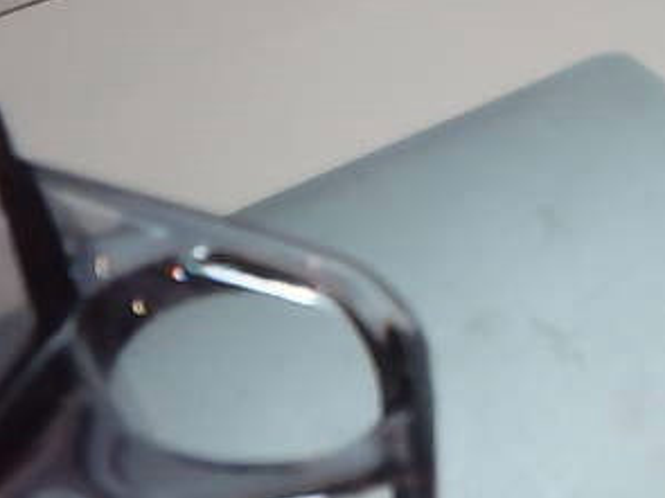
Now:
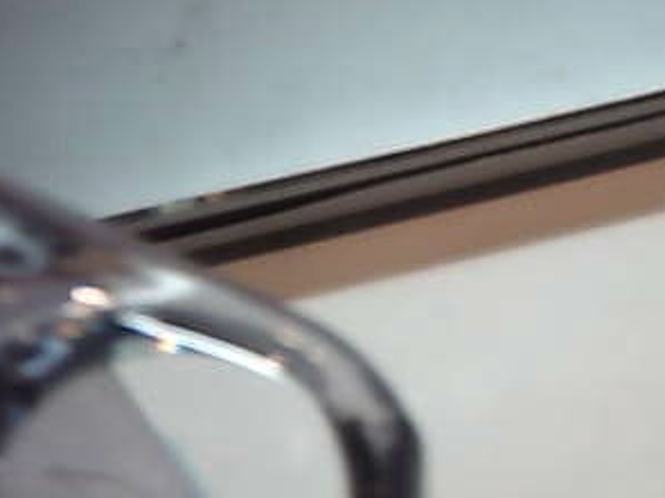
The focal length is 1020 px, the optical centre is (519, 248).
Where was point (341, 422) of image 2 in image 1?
moved
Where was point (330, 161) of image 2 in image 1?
out of view
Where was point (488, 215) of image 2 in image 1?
out of view
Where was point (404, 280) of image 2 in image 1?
out of view
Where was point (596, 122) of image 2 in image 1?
out of view
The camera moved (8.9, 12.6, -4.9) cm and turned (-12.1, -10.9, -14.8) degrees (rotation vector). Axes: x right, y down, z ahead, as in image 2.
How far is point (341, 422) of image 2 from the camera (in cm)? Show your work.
Same point in image 1: it moved, so can't triangulate
Depth by eye ≈ 16.4 cm
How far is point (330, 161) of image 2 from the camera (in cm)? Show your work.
Same point in image 1: out of view, so can't triangulate
Depth by eye ≈ 16.9 cm
